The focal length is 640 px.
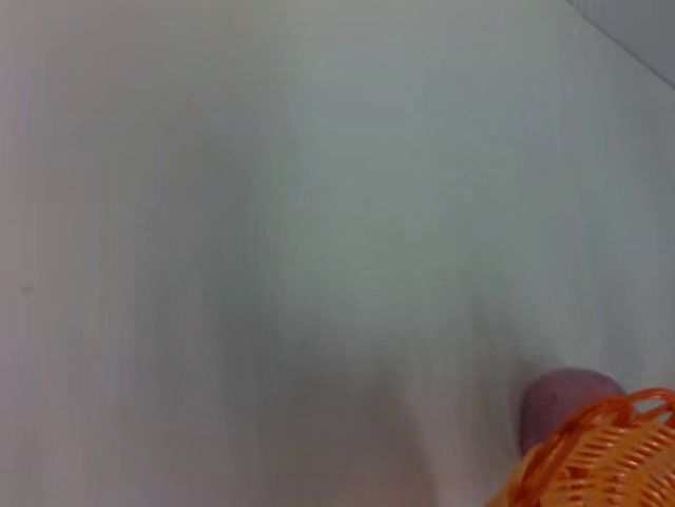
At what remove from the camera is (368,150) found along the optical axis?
339 mm

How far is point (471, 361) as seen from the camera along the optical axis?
34.9 cm

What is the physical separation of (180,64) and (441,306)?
181 millimetres

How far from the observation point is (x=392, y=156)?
35.3cm

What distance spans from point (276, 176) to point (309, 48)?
3.02 inches

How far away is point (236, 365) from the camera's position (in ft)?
0.824

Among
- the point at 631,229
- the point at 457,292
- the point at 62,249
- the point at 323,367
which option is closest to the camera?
the point at 62,249

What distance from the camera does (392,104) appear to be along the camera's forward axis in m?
0.364

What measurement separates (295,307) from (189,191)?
0.224 feet

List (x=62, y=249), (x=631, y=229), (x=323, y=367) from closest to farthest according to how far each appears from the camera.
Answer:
(x=62, y=249) → (x=323, y=367) → (x=631, y=229)

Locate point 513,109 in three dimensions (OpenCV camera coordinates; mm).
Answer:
(132, -107, 469)

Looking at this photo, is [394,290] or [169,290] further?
[394,290]

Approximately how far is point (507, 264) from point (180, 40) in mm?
246

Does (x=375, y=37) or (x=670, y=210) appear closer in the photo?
(x=375, y=37)

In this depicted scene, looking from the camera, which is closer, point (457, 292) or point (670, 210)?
point (457, 292)

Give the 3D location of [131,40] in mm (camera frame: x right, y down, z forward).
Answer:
(-76, -82, 247)

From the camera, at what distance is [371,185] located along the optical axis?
1.098ft

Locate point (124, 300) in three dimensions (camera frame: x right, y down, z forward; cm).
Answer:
(-7.1, 1.5, 22.4)

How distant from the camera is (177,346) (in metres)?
0.234

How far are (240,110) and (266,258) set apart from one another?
66 mm

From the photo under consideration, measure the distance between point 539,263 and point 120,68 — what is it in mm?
306

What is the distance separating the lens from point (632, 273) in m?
0.547

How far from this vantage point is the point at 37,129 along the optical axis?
215 mm
